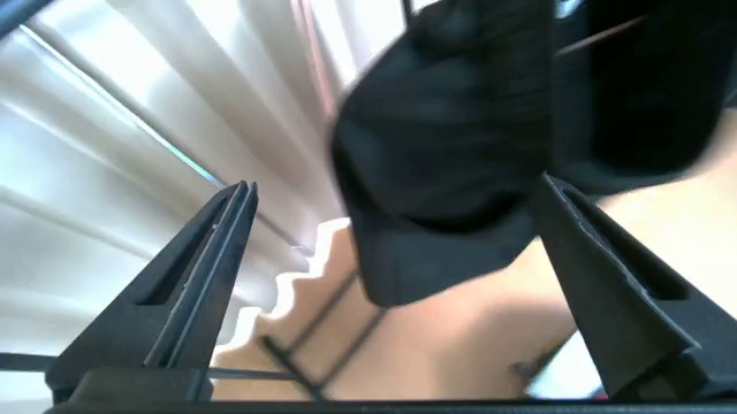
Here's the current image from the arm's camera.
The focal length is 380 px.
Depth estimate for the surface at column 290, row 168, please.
around 111.0 cm
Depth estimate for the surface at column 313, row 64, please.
around 96.0 cm
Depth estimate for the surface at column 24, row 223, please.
around 63.6 cm
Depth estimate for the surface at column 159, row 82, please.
around 67.8 cm
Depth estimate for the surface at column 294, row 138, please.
around 102.1 cm
